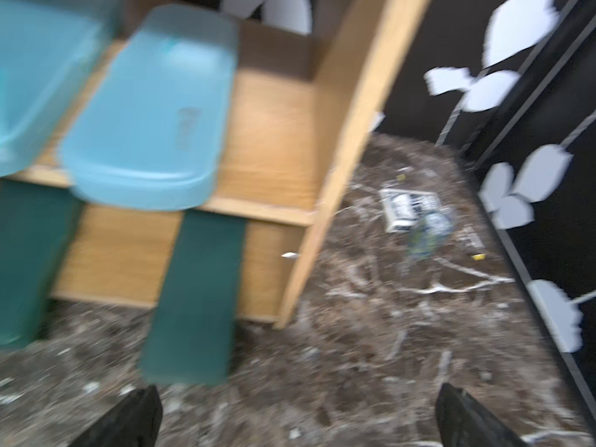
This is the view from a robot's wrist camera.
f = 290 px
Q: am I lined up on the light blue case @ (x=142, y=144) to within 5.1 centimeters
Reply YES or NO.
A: NO
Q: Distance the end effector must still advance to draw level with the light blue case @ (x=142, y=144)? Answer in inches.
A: approximately 3.6 inches
